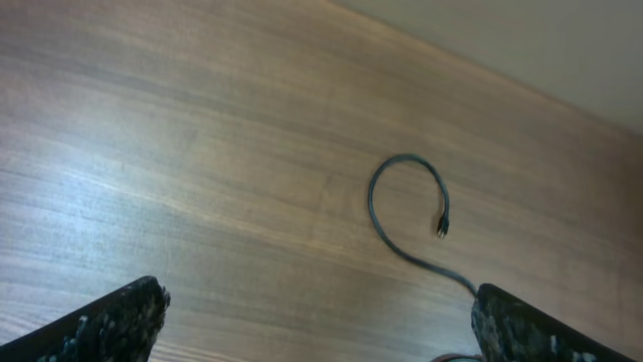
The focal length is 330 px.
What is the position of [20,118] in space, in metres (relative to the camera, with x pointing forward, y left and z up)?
(0.335, 0.313, 0.066)

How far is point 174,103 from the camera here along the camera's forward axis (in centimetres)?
38.6

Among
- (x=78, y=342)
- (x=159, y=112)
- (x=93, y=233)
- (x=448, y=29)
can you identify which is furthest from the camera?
(x=448, y=29)

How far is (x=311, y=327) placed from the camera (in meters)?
0.35

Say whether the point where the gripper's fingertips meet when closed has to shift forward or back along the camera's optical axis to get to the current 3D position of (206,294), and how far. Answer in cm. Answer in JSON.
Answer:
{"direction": "forward", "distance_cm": 23.6}

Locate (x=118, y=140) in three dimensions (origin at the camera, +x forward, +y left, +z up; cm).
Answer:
(35.5, 22.4, 4.6)

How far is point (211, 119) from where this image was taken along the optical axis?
39.2cm

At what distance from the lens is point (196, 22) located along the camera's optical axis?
42.9 centimetres

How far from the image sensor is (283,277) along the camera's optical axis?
0.36 m

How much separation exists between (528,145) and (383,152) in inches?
10.57

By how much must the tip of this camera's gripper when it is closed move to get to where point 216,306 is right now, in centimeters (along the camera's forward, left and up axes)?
(23.5, 10.7, -9.3)

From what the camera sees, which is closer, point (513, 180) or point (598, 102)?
point (513, 180)

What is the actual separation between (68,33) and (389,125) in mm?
412

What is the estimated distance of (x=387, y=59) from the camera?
0.50m

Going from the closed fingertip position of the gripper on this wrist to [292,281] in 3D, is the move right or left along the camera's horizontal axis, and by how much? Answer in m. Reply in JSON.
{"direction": "left", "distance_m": 0.031}

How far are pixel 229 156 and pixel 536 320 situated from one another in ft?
1.17

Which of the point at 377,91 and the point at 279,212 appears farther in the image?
the point at 377,91

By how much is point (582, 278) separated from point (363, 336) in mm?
356

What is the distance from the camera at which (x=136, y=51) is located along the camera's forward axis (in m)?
0.39

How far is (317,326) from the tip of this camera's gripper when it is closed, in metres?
0.28

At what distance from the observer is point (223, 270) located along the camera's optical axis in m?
0.34

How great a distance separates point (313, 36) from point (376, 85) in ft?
0.38

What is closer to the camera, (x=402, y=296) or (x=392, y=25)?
(x=402, y=296)

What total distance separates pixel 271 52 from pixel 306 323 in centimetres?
34.7

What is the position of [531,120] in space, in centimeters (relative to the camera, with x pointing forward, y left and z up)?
(54.9, -35.7, 10.5)

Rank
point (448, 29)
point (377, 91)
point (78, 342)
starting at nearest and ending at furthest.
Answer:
point (78, 342), point (377, 91), point (448, 29)

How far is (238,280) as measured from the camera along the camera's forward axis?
0.34 m
